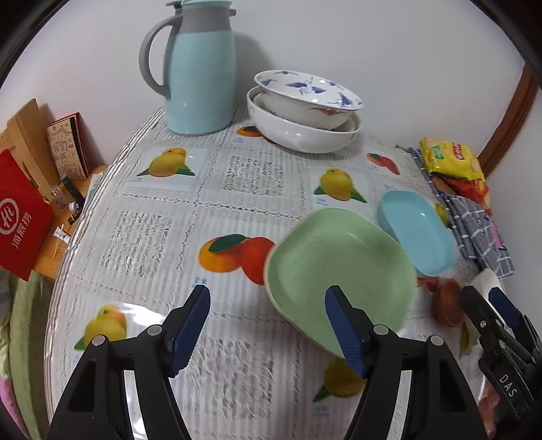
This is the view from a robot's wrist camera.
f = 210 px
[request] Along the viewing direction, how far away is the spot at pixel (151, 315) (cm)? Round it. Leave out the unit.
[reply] 16
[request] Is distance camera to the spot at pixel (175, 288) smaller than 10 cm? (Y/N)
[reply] N
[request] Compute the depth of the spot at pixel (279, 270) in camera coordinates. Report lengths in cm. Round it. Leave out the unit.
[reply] 20
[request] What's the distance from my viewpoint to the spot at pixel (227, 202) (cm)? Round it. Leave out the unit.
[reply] 24
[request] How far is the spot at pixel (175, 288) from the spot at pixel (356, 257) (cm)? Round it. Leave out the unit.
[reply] 19
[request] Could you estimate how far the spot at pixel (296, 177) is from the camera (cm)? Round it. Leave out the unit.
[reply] 28
